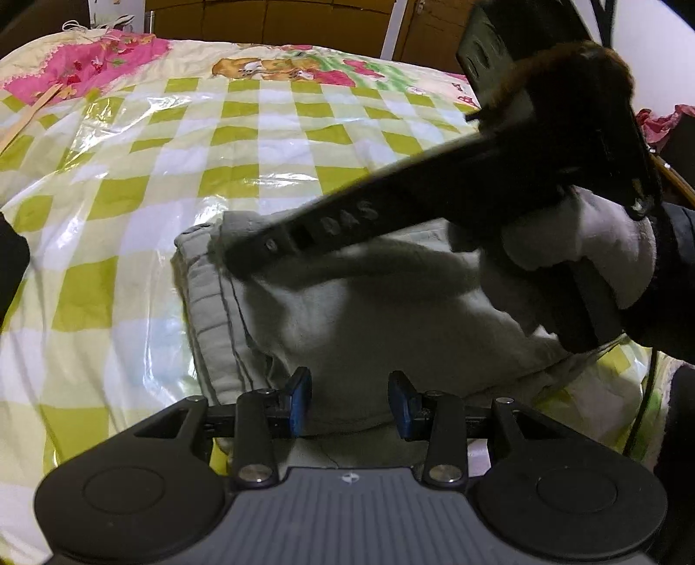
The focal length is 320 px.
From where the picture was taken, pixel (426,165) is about 9.2 cm away.
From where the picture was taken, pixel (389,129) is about 40.9 cm away.
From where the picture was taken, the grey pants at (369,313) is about 18.3 cm away.
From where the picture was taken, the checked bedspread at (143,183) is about 24.5 cm away.
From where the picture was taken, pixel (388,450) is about 15.2 cm away.
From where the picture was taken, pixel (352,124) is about 39.3 cm away.
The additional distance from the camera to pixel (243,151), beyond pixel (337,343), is 12.9 cm.
